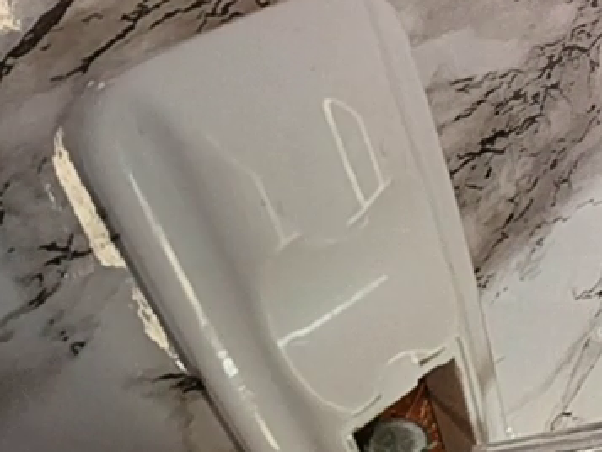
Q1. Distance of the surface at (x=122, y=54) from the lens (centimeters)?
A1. It's about 7.5 cm away.

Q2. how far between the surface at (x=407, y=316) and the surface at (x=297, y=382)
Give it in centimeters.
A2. That's roughly 1.9 cm.

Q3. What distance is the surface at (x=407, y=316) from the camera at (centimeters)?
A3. 8.2 cm from the camera.

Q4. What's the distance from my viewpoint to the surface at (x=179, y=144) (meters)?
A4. About 0.063 m.

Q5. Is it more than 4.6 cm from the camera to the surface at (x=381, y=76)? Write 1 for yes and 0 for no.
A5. 1

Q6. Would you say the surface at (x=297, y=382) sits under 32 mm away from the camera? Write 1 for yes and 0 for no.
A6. 0

